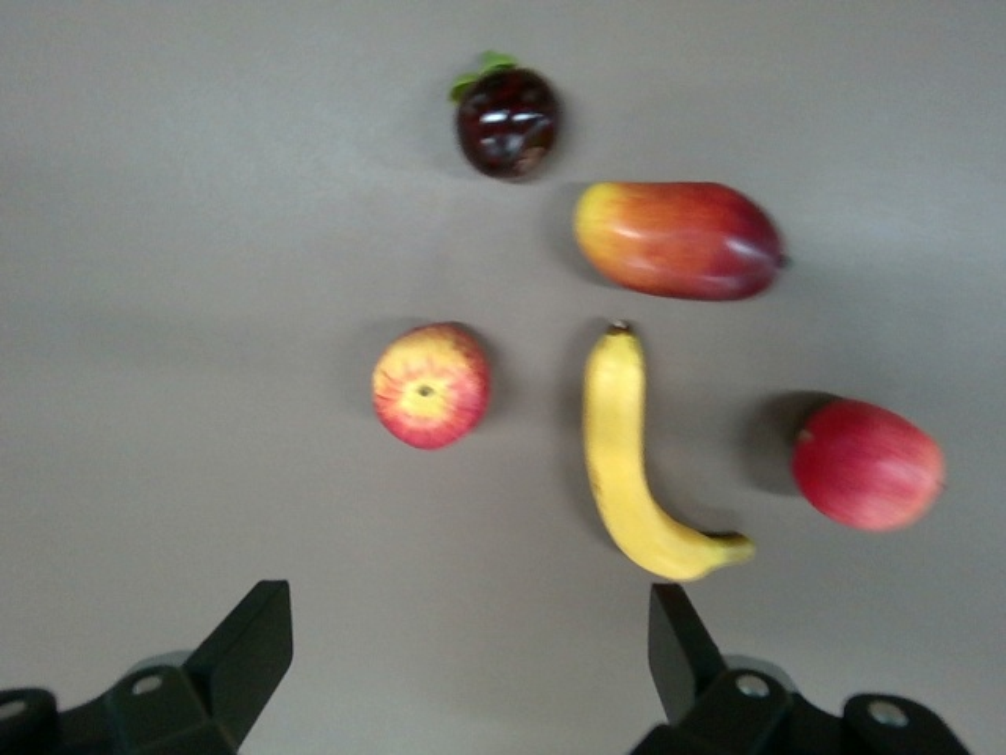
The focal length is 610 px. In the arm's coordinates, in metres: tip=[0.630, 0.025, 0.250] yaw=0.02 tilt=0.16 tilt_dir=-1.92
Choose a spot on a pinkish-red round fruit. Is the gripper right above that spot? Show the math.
Pinkish-red round fruit: at (868, 463)
Where the gripper would land: (514, 385)
Offset right in the picture ≈ 0.206 m
Offset up in the picture ≈ -0.031 m
Picture right, in the arm's axes = (cos(yaw), sin(yaw)) = (cos(0.02), sin(0.02)) = (1.000, 0.020)
Picture up, in the arm's axes = (-sin(yaw), cos(yaw)) = (-0.020, 1.000)
Move = offset right × picture right + offset up × picture up = 0.206 × (1.000, 0.020) + (-0.031) × (-0.020, 1.000) = (0.207, -0.027) m
Goal = tip + move = (0.630, 0.025) + (0.207, -0.027) = (0.837, -0.002) m
Distance to move = √(0.207² + (-0.027)²) = 0.209 m
Lined up (within 0.02 m)? 0.209 ≥ 0.02, so no
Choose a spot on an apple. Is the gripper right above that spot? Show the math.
Apple: at (433, 386)
Where the gripper would land: (514, 385)
Offset right in the picture ≈ -0.044 m
Offset up in the picture ≈ 0.016 m
Picture right, in the arm's axes = (cos(yaw), sin(yaw)) = (cos(0.02), sin(0.02)) = (1.000, 0.020)
Picture up, in the arm's axes = (-sin(yaw), cos(yaw)) = (-0.020, 1.000)
Move = offset right × picture right + offset up × picture up = -0.044 × (1.000, 0.020) + 0.016 × (-0.020, 1.000) = (-0.044, 0.015) m
Goal = tip + move = (0.630, 0.025) + (-0.044, 0.015) = (0.586, 0.040) m
Distance to move = √((-0.044)² + 0.015²) = 0.046 m
Lined up (within 0.02 m)? 0.046 ≥ 0.02, so no
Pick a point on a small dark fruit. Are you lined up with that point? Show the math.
Small dark fruit: at (506, 120)
Where the gripper would land: (514, 385)
Offset right in the picture ≈ 0.002 m
Offset up in the picture ≈ 0.161 m
Picture right, in the arm's axes = (cos(yaw), sin(yaw)) = (cos(0.02), sin(0.02)) = (1.000, 0.020)
Picture up, in the arm's axes = (-sin(yaw), cos(yaw)) = (-0.020, 1.000)
Move = offset right × picture right + offset up × picture up = 0.002 × (1.000, 0.020) + 0.161 × (-0.020, 1.000) = (-0.001, 0.161) m
Goal = tip + move = (0.630, 0.025) + (-0.001, 0.161) = (0.629, 0.186) m
Distance to move = √((-0.001)² + 0.161²) = 0.161 m
Lined up (within 0.02 m)? 0.161 ≥ 0.02, so no
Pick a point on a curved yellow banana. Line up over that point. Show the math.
Curved yellow banana: at (637, 456)
Where the gripper would land: (514, 385)
Offset right in the picture ≈ 0.080 m
Offset up in the picture ≈ -0.040 m
Picture right, in the arm's axes = (cos(yaw), sin(yaw)) = (cos(0.02), sin(0.02)) = (1.000, 0.020)
Picture up, in the arm's axes = (-sin(yaw), cos(yaw)) = (-0.020, 1.000)
Move = offset right × picture right + offset up × picture up = 0.080 × (1.000, 0.020) + (-0.040) × (-0.020, 1.000) = (0.081, -0.038) m
Goal = tip + move = (0.630, 0.025) + (0.081, -0.038) = (0.711, -0.013) m
Distance to move = √(0.081² + (-0.038)²) = 0.089 m
Lined up already (within 0.02 m)? 0.089 ≥ 0.02, so no
